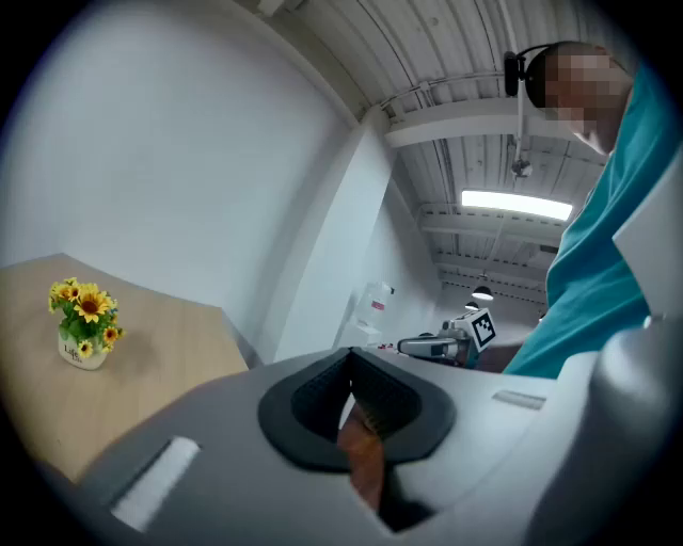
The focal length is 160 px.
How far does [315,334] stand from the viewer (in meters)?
1.078

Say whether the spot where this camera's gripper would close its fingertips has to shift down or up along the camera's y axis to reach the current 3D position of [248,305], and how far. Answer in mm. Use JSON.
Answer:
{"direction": "down", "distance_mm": 173}

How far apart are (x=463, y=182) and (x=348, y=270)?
6.963ft

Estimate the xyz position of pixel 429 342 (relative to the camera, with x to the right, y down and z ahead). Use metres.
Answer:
(0.155, 0.129, 0.255)

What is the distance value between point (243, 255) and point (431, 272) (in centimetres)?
434.0

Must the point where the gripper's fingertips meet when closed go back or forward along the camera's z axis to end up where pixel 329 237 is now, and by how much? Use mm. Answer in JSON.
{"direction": "forward", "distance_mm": 930}

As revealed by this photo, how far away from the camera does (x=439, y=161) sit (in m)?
1.655

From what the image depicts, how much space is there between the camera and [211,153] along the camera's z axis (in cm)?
62.1

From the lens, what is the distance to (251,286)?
95.1 cm

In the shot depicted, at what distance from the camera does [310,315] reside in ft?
3.353

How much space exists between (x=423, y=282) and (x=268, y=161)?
12.175 ft

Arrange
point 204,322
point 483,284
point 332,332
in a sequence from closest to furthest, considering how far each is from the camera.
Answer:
point 204,322, point 332,332, point 483,284

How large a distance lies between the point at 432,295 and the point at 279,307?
4.791 metres

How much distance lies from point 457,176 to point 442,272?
380.5 centimetres

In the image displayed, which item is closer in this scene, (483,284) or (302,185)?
(302,185)

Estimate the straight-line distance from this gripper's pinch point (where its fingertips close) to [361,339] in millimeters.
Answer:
1353

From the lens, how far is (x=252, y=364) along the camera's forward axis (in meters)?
0.998

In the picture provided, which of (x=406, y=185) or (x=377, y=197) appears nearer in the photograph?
(x=377, y=197)

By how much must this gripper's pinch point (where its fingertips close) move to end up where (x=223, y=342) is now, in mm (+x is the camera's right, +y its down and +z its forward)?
(-478, 230, 408)

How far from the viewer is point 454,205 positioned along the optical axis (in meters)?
2.206

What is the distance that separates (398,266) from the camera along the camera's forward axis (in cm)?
244.6

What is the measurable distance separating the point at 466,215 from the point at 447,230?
445mm

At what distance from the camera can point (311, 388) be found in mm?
67

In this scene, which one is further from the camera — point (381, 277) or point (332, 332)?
point (381, 277)

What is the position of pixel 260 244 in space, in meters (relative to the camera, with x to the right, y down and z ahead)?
(-0.524, -0.168, 0.958)

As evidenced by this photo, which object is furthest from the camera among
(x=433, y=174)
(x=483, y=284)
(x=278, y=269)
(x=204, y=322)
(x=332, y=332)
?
(x=483, y=284)

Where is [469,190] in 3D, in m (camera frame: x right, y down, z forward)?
(1.260, -0.809, 1.272)
